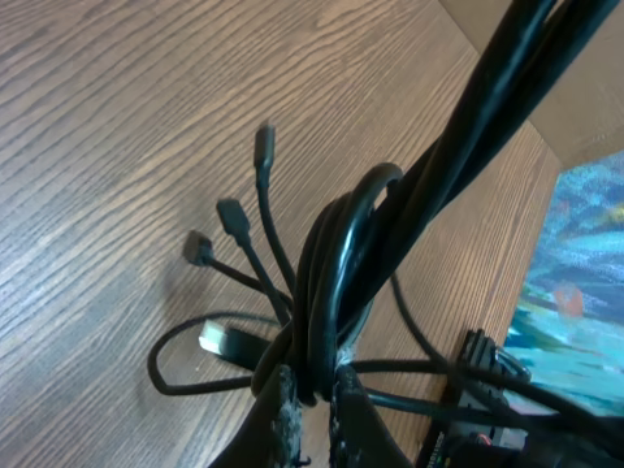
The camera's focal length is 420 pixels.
Along the optical axis, pixel (506, 157) lies beyond pixel (295, 42) by 161 millimetres.
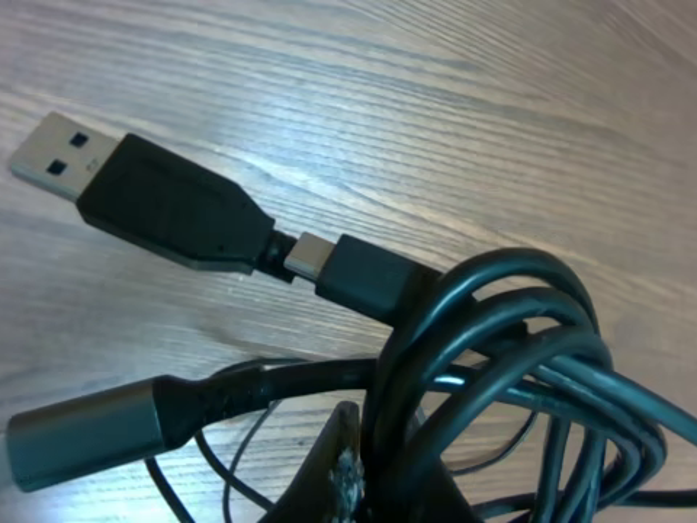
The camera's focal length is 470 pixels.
Along the optical axis, pixel (628, 298) lies beyond pixel (112, 337) by 127 millimetres.
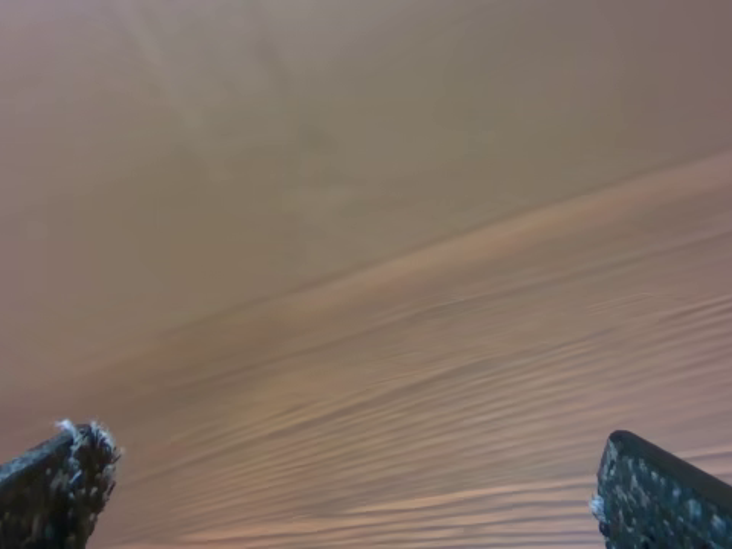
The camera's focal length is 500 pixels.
Along the optical axis, pixel (406, 44) lies beyond pixel (571, 333) by 150 millimetres.
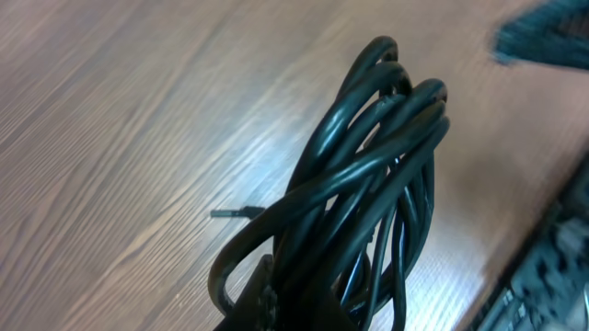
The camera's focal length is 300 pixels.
Along the optical axis, pixel (192, 156) lies beyond pixel (330, 144) by 294 millimetres.
